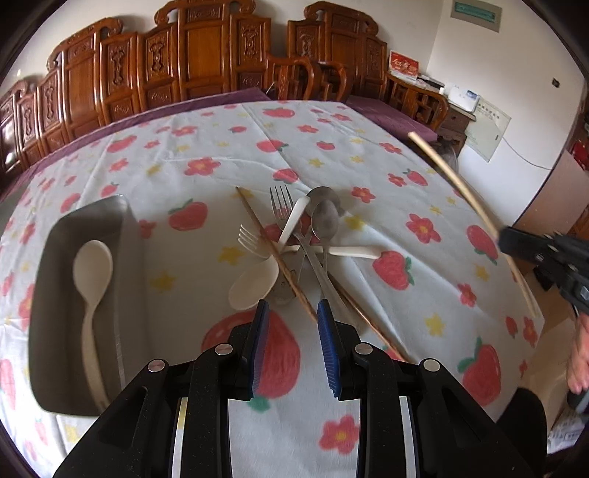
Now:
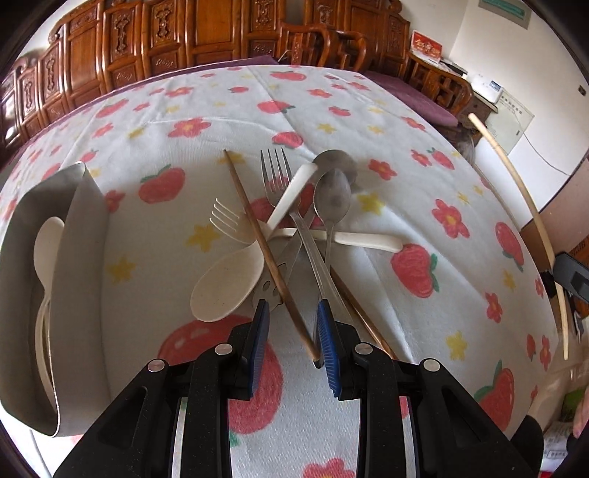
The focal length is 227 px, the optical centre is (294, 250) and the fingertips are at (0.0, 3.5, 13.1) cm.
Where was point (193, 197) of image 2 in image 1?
[216, 225]
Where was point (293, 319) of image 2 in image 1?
[305, 307]
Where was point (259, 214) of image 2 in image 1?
[271, 236]
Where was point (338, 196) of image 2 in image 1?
[329, 221]
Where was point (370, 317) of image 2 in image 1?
[360, 306]
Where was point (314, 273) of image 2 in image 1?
[316, 276]
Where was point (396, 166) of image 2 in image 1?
[374, 190]
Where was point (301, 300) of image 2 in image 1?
[310, 294]
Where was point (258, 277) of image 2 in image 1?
[275, 281]
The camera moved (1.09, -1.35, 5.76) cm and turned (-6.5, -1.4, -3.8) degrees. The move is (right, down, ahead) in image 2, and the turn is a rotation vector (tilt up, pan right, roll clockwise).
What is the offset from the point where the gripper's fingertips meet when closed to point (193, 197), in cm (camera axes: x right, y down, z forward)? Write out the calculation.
Match in image 1: (216, 225)
Lens distortion: too large to triangulate
Estimated depth ≈ 17.7 cm
Right of the camera ≈ -8.7 cm
Down from the camera ≈ -4.5 cm
From the fingertips = (right, down, depth) - fingertips = (-8.7, -4.5, 17.7) - (0.0, 3.5, 13.1) = (-8.7, -8.0, 4.6) cm
Is that point where the fingertips would close? no
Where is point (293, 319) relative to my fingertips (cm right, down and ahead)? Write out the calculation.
Match in image 1: (305, 307)
Lens distortion: small
Corrected for the turn = (305, 307) rotated by (6.5, 1.4, 3.8) degrees = (307, 281)
Disparity in y = 281 - 319 = -38 px
Pixels from centre = 281 - 250 = 31 px
Depth = (focal length * move down - pixels from centre * move ahead) / disparity = (227 * (-1.35) - 31 * 5.76) / (-38) = (-306.45 - 178.56) / (-38) = -485.01 / (-38) = 12.8 cm
Right of the camera ≈ 0.0 cm
Down from the camera ≈ 4.1 cm
From the fingertips = (right, down, depth) - fingertips = (0.0, 4.1, 12.8) - (0.0, 3.5, 13.1) = (0.0, 0.6, -0.3) cm
Is that point where the fingertips would close? yes
